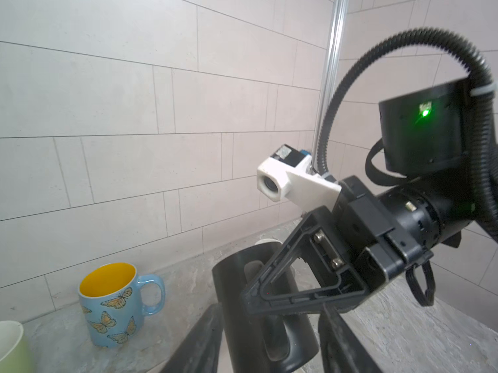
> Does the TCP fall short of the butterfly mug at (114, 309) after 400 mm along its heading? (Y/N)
N
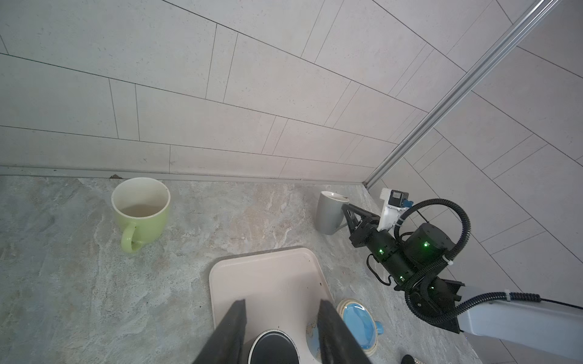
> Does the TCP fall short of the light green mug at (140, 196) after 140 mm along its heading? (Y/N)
Y
